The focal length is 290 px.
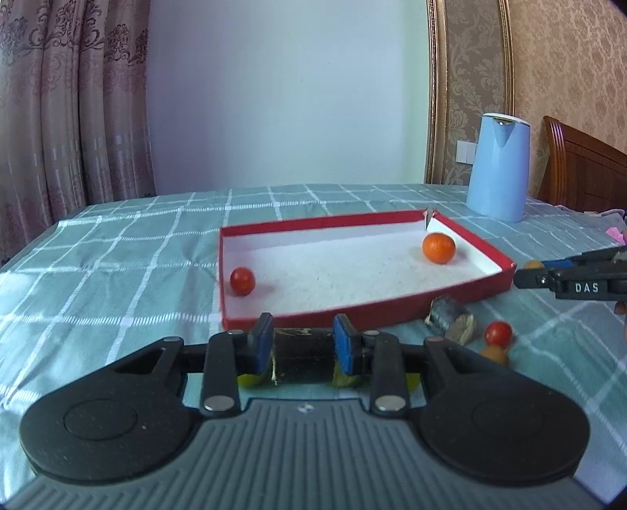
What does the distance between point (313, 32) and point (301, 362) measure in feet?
4.054

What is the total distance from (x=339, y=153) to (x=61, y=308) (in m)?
1.110

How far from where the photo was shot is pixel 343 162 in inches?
46.16

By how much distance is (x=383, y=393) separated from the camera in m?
0.064

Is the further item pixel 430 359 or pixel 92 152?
pixel 92 152

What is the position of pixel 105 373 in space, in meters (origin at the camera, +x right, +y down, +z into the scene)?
(-0.056, 0.035, 0.062)

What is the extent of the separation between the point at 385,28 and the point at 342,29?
7.07 inches

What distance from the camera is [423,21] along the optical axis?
0.871 m

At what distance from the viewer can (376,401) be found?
0.203 ft

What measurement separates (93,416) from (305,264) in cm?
29.5

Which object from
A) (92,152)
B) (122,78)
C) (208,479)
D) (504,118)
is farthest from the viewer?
(122,78)

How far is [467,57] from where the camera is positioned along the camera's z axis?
0.848 meters

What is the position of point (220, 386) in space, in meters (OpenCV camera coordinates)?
(-0.022, 0.036, 0.068)

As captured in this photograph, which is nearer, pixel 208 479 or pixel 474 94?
pixel 208 479

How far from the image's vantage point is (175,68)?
1.012 m

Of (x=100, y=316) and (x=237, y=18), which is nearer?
(x=100, y=316)

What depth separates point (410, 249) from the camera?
378 mm

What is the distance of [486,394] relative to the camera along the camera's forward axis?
0.056 meters

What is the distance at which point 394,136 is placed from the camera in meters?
1.107

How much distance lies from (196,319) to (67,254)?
0.298m

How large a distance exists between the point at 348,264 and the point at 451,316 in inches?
5.96

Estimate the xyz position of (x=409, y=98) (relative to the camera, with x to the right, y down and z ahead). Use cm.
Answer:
(42.4, -61.5, 103.1)

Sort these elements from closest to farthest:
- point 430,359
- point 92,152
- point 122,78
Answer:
point 430,359 → point 92,152 → point 122,78
